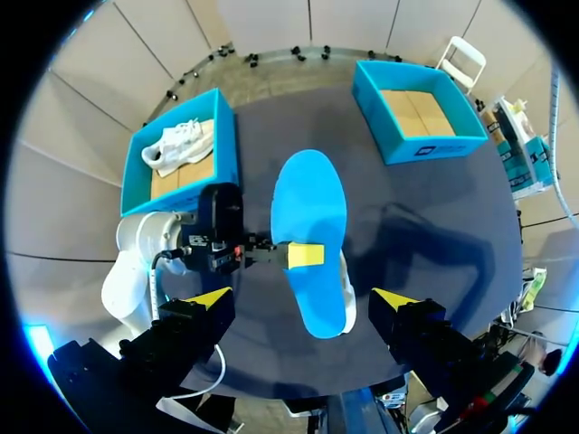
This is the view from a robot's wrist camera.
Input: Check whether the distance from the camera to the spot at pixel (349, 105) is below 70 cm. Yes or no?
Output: yes
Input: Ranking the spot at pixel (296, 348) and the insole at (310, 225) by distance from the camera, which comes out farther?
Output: The spot at pixel (296, 348) is further.
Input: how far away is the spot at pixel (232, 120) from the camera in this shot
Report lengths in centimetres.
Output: It's roughly 50.2 cm from the lens.
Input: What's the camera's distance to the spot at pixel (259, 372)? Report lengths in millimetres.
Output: Roughly 422 mm.
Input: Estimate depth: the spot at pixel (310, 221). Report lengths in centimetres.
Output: 21.5 cm.
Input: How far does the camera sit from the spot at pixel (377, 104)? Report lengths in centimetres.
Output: That's 39.6 cm.
